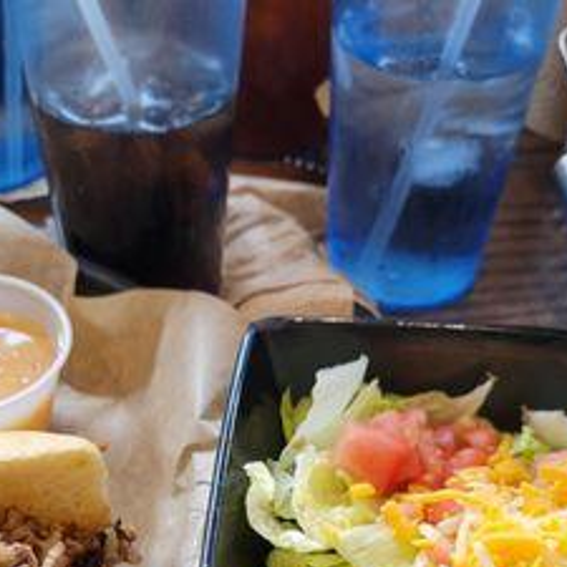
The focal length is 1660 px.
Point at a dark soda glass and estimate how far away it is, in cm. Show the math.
Position in the image: (142, 197)
Endpoints: (44, 147), (220, 235)
Size in pixels = √((220 - 44)² + (235 - 147)²) = 197 px
Real size ≈ 6.6 cm
Depth = focal length · real size / size in pixels = 1660 · 6.6 / 197 = 55.6 cm
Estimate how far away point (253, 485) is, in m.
0.478
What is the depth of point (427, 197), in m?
0.560
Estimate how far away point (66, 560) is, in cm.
48.1
